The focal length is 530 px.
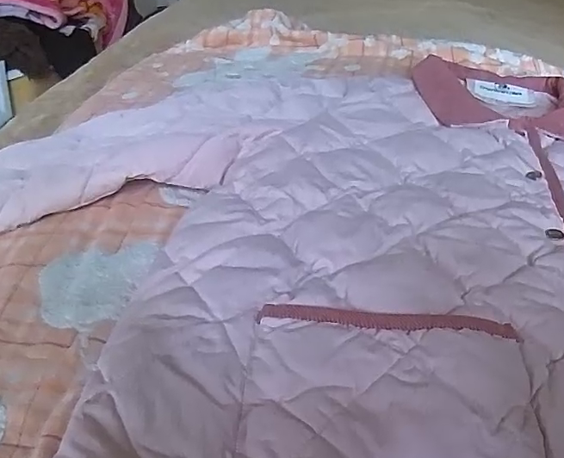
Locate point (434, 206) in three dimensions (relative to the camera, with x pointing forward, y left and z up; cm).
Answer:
(40.0, -11.6, 1.9)

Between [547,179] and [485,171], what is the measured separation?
60 millimetres

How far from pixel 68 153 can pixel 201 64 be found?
0.340 metres

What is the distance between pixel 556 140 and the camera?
1.701ft

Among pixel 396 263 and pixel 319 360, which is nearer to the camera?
pixel 319 360

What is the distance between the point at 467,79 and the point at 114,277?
0.494 meters

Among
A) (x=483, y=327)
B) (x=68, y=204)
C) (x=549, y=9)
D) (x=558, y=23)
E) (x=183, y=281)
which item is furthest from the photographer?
(x=549, y=9)

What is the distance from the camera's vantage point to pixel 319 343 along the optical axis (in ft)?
0.891

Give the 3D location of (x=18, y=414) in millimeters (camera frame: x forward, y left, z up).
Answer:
(283, 168, -98)

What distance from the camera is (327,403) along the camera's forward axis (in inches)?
9.47

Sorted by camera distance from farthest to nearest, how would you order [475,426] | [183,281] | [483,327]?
[183,281]
[483,327]
[475,426]

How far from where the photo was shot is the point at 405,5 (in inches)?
47.33

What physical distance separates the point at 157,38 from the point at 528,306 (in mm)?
904

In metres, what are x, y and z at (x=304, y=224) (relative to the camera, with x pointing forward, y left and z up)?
(0.377, -0.016, 0.003)

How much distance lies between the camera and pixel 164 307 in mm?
307

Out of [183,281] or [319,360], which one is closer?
[319,360]

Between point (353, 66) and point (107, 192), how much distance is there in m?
0.447

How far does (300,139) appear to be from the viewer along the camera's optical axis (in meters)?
0.489

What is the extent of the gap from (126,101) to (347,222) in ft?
1.426

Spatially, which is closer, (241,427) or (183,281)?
(241,427)

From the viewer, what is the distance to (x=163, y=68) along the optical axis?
78.3 cm

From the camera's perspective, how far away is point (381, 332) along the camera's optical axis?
275 millimetres

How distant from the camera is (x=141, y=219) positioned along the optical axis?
0.447 meters
